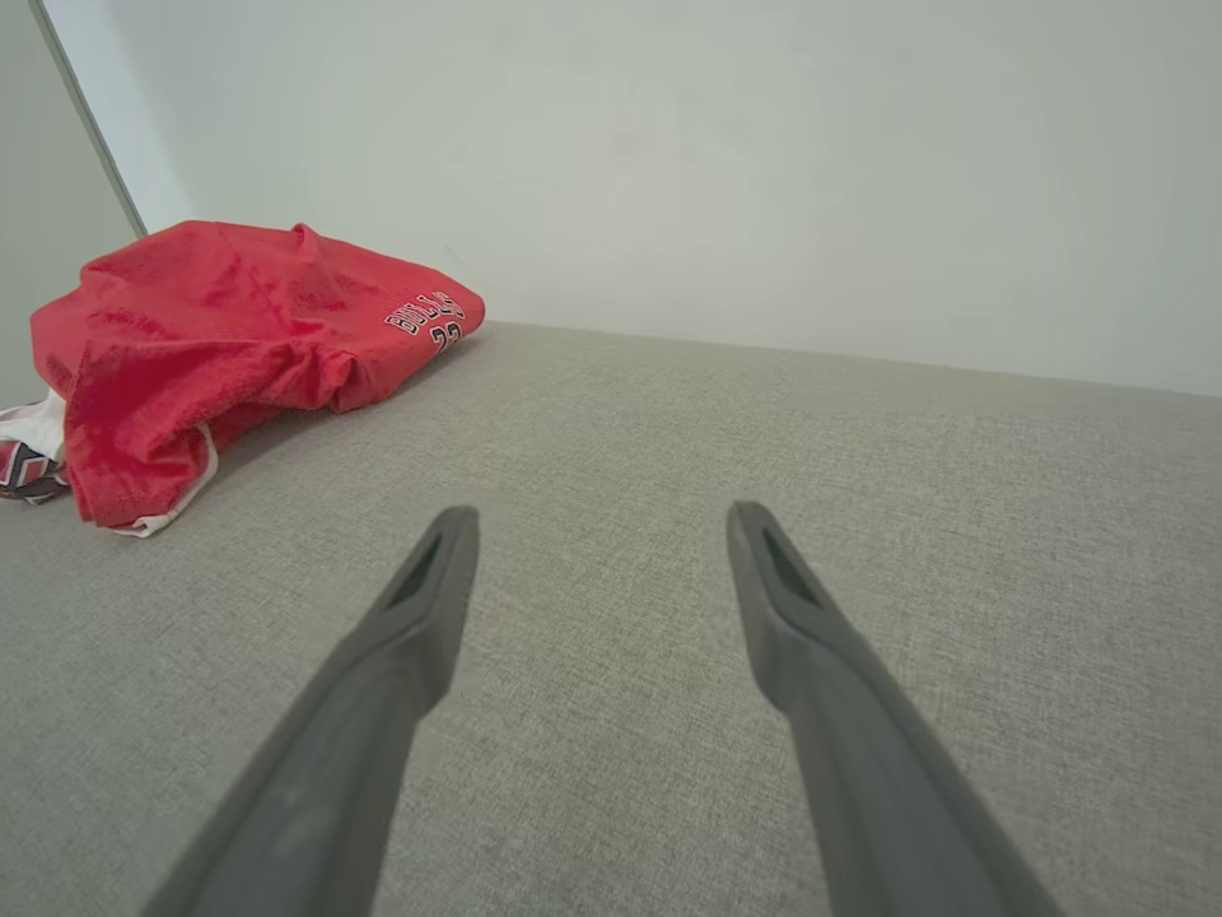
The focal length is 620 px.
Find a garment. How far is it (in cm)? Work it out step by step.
Pixel: (217, 345)
Endpoints: (118, 250), (230, 442)
Span in the image = √((230 - 118)² + (442 - 250)²) = 222 px
True span ≈ 12.3 cm
Distance = focal length × true span / span in the image = 620 × 12.3 / 222 = 34.4 cm
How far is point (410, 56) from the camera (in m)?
0.616
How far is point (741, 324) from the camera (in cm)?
59.4
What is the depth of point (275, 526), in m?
0.287
